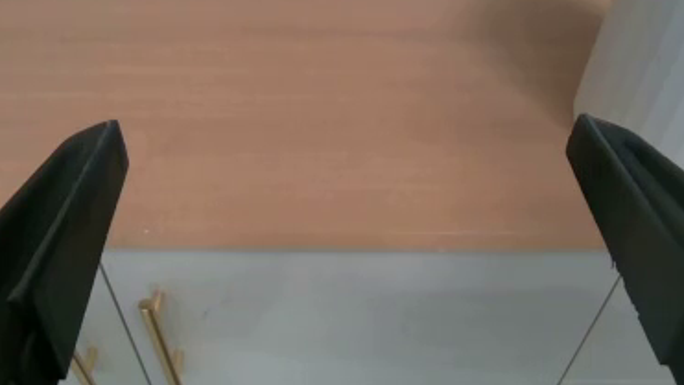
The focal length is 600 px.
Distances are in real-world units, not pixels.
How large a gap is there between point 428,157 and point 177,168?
19.2 centimetres

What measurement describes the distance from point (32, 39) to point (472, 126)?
1.436ft

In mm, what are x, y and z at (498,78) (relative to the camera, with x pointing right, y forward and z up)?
(140, 544, 103)

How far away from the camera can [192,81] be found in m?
0.53

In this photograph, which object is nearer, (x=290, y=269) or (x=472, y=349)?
(x=290, y=269)

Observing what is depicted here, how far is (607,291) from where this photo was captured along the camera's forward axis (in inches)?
19.13

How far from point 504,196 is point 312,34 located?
0.27m

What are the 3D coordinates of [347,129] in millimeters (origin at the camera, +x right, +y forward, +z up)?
(4, 489, 51)

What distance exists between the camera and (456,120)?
500 millimetres

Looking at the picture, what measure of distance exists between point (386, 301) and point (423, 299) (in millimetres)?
28

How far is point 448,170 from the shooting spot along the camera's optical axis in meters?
0.46

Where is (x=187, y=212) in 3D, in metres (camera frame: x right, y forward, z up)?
(-0.110, 0.422, -0.014)

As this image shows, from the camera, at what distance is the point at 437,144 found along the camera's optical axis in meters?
0.48

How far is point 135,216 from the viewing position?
1.370 feet

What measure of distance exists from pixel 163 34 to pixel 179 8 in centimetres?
5.4

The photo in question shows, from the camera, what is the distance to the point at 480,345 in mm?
549

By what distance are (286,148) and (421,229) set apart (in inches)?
4.97

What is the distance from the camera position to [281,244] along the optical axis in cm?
40.6

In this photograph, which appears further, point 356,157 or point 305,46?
point 305,46

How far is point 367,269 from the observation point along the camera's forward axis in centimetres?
42.9
